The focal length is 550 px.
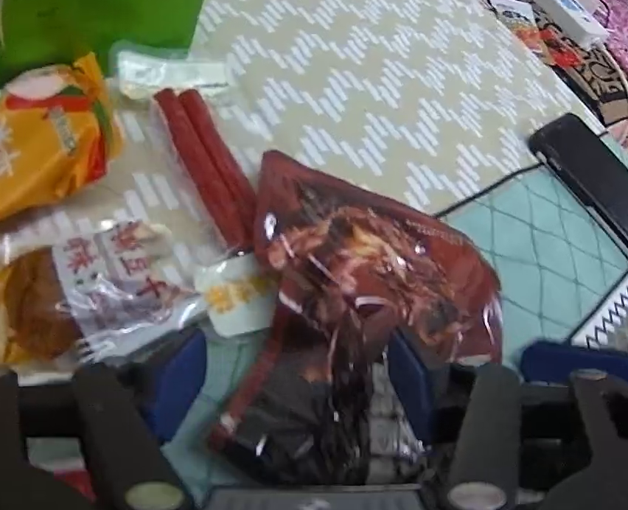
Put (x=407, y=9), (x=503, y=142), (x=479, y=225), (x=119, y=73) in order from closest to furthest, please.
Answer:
(x=119, y=73) → (x=479, y=225) → (x=503, y=142) → (x=407, y=9)

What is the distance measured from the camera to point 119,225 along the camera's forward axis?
16.1cm

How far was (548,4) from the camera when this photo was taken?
0.713 metres

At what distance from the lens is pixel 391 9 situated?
352 millimetres

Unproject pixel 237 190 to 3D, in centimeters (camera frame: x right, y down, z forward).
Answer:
(-2.8, -2.4, 20.2)

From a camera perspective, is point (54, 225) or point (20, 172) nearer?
point (20, 172)

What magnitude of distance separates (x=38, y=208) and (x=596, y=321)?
251 mm

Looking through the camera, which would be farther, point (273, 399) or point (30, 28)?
point (30, 28)

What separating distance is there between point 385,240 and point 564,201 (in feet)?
0.463

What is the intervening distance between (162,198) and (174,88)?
55 mm

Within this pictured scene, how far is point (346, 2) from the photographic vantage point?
0.333 metres

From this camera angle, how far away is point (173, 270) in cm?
17.4

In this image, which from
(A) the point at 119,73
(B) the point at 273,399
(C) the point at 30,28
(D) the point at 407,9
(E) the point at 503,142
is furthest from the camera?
(D) the point at 407,9

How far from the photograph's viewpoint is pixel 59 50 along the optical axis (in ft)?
0.621

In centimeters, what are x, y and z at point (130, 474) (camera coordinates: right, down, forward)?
(-2.4, 2.9, 6.5)

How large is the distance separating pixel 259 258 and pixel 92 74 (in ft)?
0.319

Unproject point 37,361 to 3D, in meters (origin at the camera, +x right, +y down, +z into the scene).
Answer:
(-0.078, 0.032, 0.141)

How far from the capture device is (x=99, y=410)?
81 mm

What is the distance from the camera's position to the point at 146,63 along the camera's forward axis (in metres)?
0.216

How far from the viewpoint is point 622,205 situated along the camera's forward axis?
0.999 feet

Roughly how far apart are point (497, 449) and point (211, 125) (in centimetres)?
17.9

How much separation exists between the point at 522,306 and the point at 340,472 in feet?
0.407

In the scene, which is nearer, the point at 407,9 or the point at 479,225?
the point at 479,225
